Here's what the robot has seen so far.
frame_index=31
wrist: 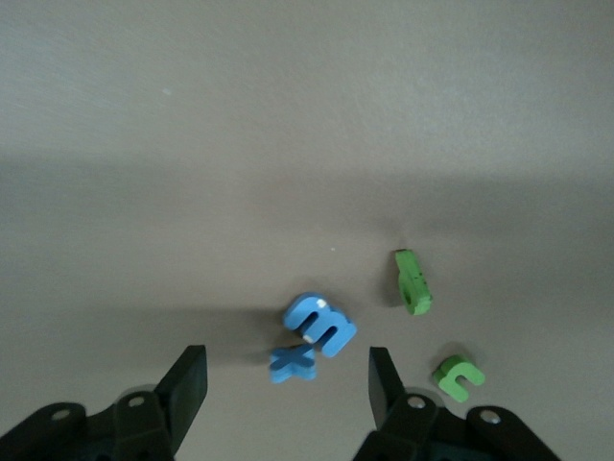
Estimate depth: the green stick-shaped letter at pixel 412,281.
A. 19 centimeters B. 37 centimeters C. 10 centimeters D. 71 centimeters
A
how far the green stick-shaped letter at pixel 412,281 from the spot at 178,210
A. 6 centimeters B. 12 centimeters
B
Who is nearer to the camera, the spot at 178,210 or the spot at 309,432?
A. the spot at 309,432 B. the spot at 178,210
B
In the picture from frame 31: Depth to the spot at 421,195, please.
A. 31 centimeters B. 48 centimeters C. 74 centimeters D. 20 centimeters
D
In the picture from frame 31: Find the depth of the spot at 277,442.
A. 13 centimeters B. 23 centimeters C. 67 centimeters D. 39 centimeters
B
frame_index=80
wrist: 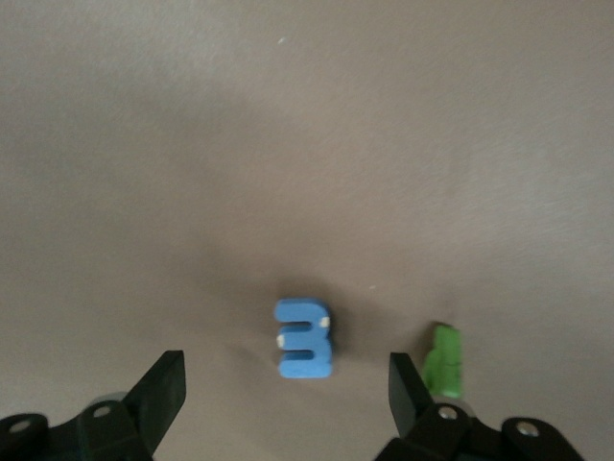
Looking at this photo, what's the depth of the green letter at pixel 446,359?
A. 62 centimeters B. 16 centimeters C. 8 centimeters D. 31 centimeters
B
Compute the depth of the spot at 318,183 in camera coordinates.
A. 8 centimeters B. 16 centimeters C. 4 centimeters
B
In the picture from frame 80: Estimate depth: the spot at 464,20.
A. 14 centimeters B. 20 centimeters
A
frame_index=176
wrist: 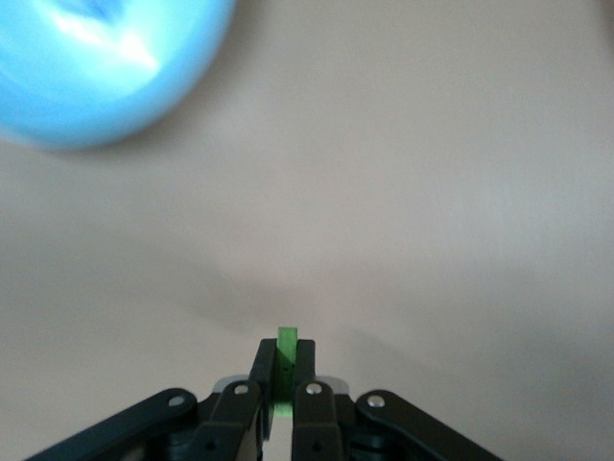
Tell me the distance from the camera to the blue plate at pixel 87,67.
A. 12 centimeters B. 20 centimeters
B
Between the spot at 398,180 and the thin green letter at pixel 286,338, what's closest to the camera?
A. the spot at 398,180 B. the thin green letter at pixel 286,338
B
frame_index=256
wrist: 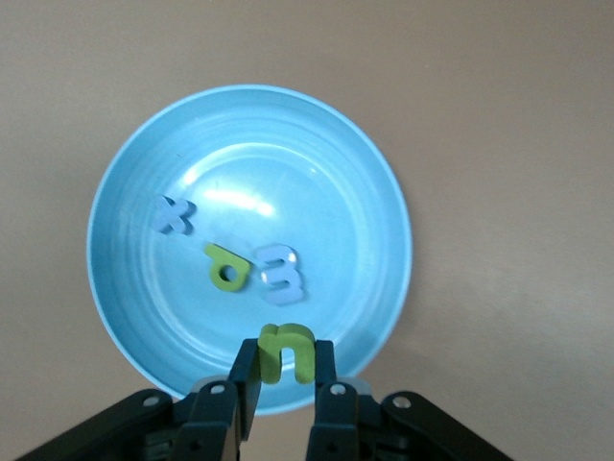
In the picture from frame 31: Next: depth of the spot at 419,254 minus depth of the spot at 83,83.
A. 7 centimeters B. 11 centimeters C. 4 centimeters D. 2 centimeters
C
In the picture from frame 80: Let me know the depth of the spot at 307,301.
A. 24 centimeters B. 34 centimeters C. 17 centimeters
C
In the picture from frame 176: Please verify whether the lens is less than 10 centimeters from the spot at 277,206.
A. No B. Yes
A
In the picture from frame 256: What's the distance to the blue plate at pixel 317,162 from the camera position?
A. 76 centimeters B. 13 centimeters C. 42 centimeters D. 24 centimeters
D
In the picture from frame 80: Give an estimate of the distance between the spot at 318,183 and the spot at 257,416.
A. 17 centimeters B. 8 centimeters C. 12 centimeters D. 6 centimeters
C
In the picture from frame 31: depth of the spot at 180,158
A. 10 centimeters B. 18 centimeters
B
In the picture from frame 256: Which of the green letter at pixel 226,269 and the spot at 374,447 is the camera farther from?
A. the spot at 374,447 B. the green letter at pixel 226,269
B
